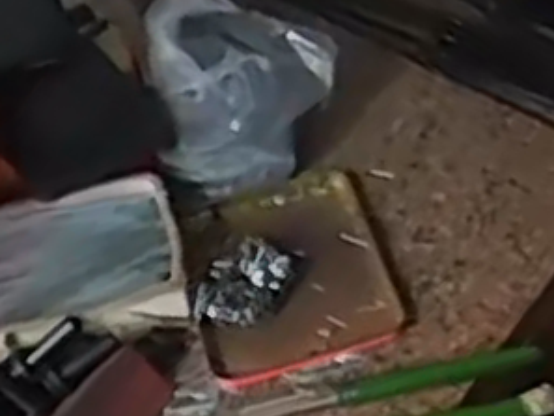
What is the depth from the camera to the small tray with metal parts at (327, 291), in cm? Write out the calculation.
Edges: (198, 330), (395, 268)
Physical size parallel to the image plane ≈ 10.9 cm
Size in pixels = √((395 − 198)² + (330 − 268)²) = 207 px
Focal length ≈ 1150 px
Depth = focal length × physical size ÷ size in pixels = 1150 × 10.9 ÷ 207 = 60.6 cm
